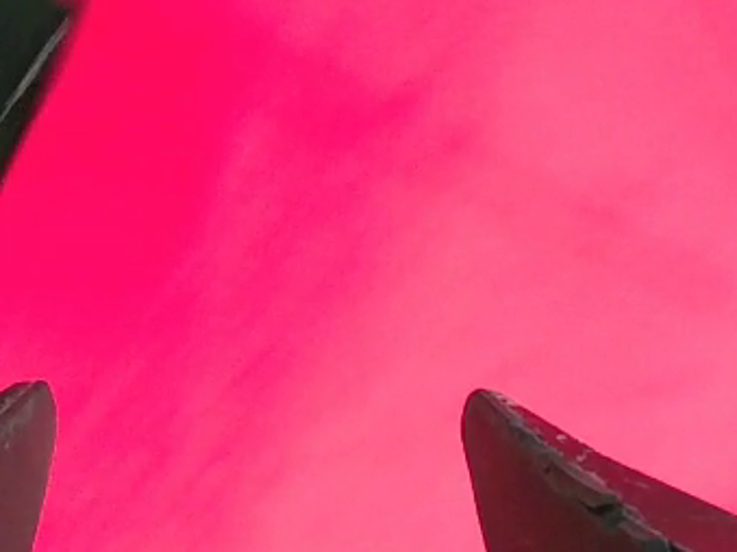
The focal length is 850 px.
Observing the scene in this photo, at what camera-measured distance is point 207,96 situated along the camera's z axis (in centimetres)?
23.6

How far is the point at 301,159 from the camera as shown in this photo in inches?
10.00

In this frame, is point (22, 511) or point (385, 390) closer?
point (22, 511)

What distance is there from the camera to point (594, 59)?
12.24 inches

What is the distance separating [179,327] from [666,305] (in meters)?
0.21

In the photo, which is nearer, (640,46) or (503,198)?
(503,198)

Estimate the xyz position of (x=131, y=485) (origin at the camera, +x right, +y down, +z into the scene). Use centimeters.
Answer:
(-7.0, 6.2, 24.4)

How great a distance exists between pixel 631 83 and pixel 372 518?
18.3 cm

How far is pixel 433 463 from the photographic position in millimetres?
305

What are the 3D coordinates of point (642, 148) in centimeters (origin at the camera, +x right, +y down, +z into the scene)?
(10.1, -4.7, 33.2)

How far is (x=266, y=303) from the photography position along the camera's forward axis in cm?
25.7

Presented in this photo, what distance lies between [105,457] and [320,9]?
145mm

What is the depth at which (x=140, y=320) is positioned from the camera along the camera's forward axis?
0.24 metres

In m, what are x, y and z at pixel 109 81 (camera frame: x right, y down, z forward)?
(-0.069, -0.052, 0.220)

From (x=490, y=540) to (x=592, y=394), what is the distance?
215 millimetres

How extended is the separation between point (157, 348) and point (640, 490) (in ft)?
0.55

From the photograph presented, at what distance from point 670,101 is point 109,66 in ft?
0.71

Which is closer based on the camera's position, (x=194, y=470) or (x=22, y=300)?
(x=22, y=300)

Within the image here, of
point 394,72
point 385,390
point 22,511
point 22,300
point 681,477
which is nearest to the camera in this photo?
point 22,511

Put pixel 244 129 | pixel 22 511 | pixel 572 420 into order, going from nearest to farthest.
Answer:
pixel 22 511
pixel 244 129
pixel 572 420

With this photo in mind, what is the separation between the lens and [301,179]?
0.837 ft

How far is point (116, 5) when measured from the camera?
8.57 inches

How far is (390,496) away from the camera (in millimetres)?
298
